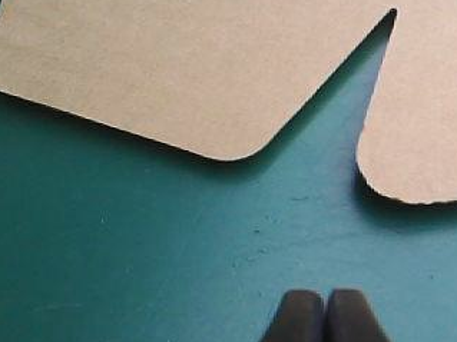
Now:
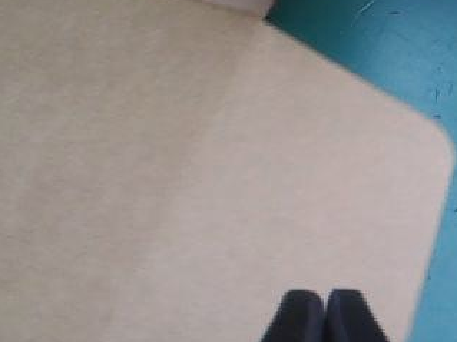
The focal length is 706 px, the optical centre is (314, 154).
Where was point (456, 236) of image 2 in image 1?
out of view
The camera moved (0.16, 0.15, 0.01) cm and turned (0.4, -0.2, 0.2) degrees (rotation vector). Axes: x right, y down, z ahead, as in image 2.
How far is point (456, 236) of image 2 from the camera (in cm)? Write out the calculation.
Same point in image 1: out of view, so can't triangulate
Depth ≈ 26.6 cm
